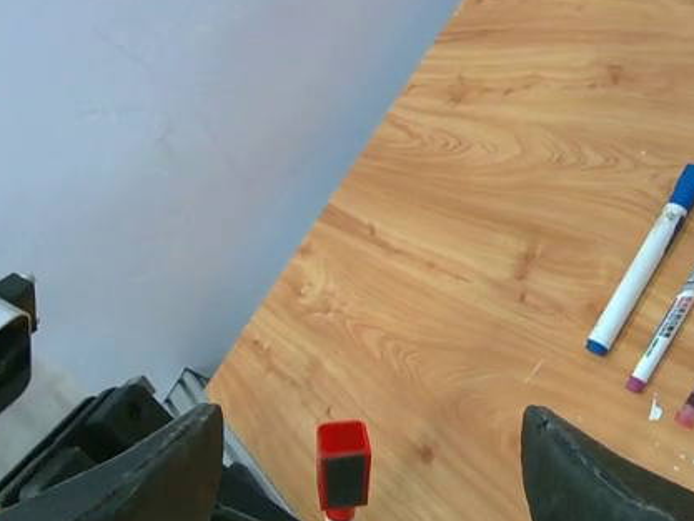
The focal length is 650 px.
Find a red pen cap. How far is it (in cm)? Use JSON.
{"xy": [342, 438], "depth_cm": 16.6}
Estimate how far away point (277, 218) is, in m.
0.801
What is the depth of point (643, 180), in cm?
47.2
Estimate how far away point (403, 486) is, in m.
0.498
